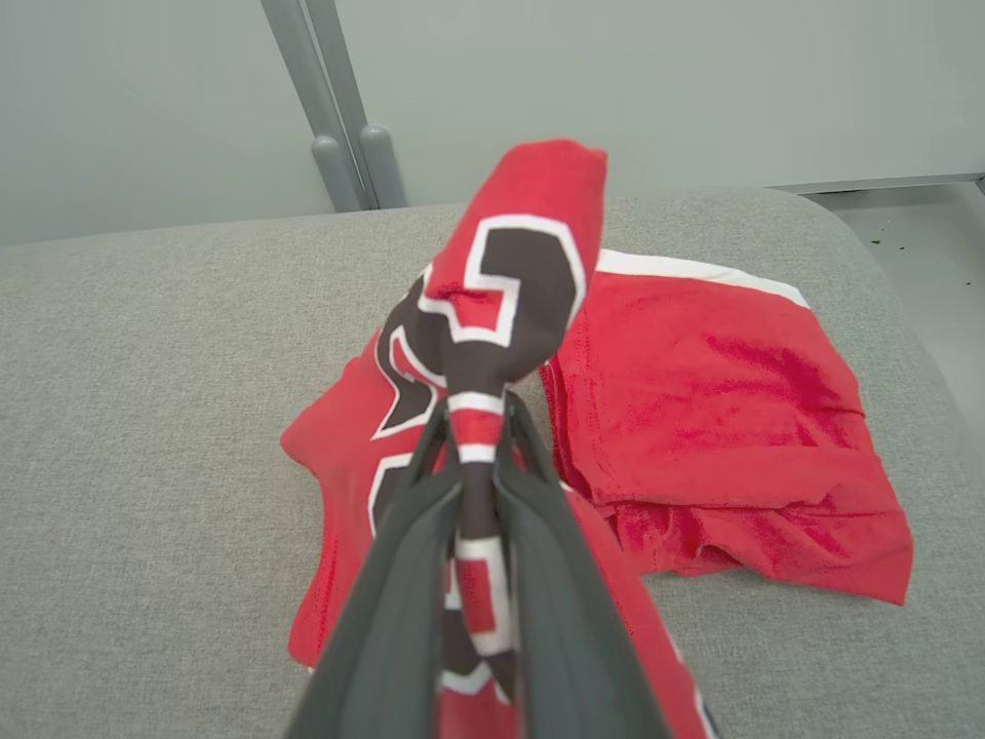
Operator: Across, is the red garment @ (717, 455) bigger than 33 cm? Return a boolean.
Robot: false
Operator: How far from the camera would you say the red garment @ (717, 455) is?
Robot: ~222 mm
